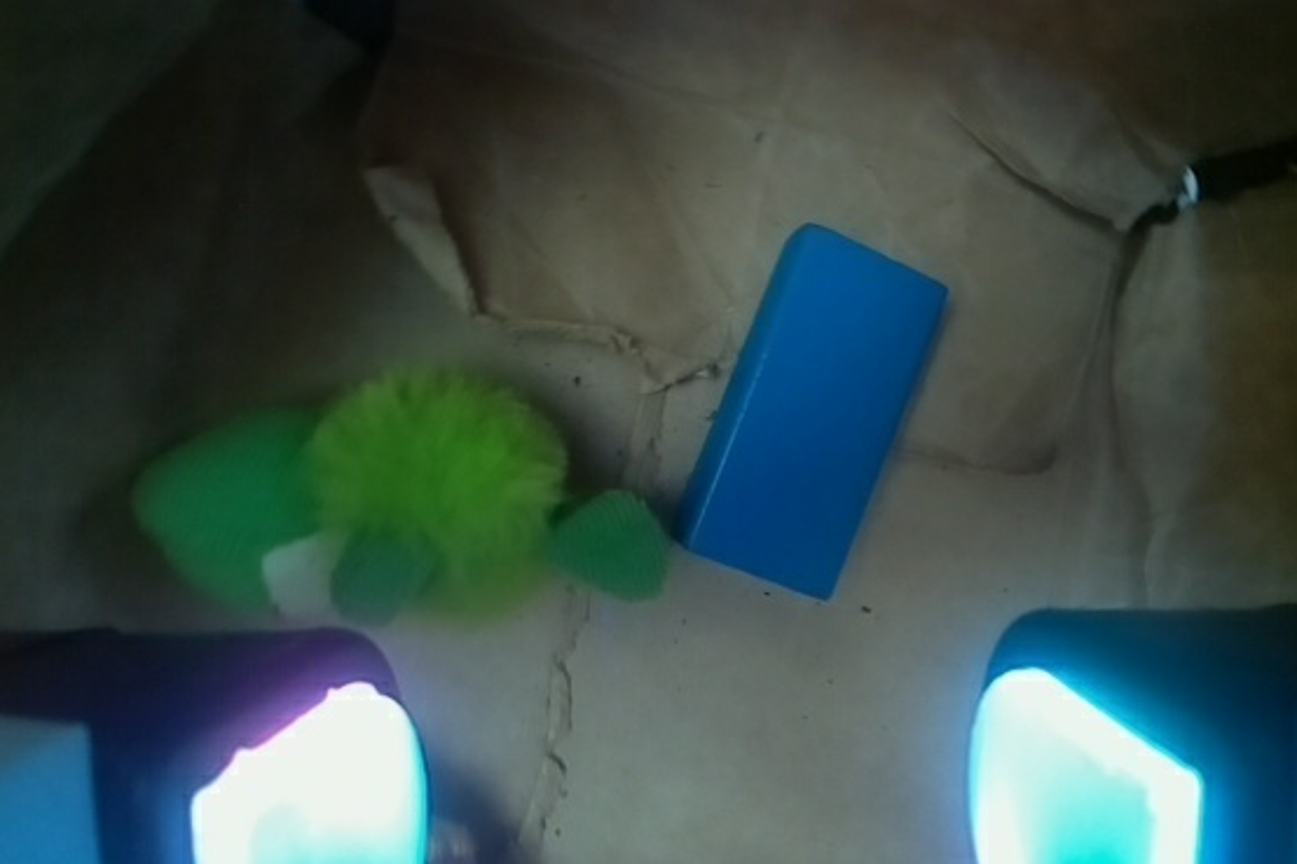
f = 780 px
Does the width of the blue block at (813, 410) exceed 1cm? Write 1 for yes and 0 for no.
1
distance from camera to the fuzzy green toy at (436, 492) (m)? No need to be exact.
~0.11m
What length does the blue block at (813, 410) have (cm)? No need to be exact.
~6cm
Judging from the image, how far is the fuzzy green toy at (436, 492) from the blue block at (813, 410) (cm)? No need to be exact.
~7cm
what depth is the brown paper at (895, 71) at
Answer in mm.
~151mm
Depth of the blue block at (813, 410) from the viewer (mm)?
~136mm
